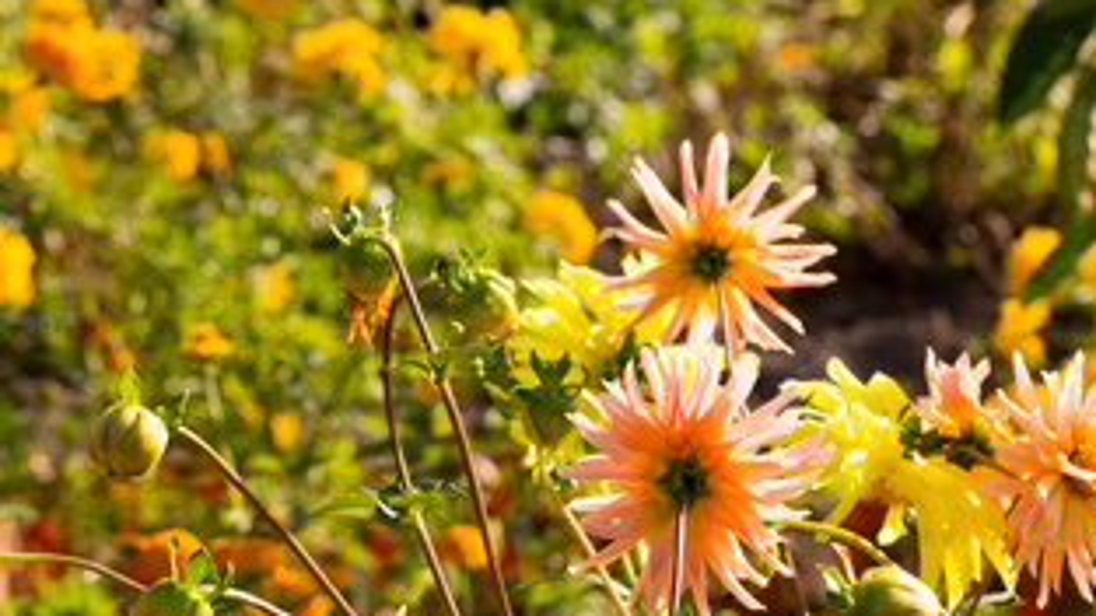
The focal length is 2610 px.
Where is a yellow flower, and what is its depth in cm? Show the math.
Location: (905, 481)
Edge pixels: (817, 383), (1003, 575)
Size in the image = √((1003 - 817)² + (575 - 383)²) = 267 px
True size ≈ 9.9 cm
Depth = focal length × true size / size in the image = 2610 × 9.9 / 267 = 96.8 cm
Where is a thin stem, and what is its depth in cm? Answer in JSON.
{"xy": [470, 481], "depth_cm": 96.4}
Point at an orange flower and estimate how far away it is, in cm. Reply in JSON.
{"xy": [691, 474], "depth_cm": 89.5}
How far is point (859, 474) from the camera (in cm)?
96.0
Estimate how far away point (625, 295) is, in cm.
101.7
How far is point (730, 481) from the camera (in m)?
0.894
